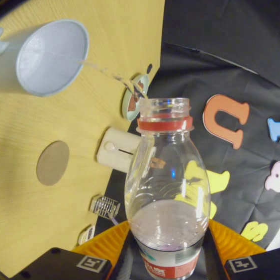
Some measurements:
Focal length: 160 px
Operator: If you stretched a string from the point at (177, 83) straight to the round brown coaster seen at (53, 162), how long would it be? Round it.
Robot: roughly 33 inches
Operator: How far do you reckon the point at (99, 64) is from the point at (266, 204)? Round it.
Robot: roughly 51 inches
Operator: How far is the round brown coaster seen at (53, 162) from where the picture was taken? Round it.
Robot: roughly 12 inches
Operator: Distance between the point at (207, 153) and the point at (135, 68) please
Round it.
Robot: roughly 25 inches
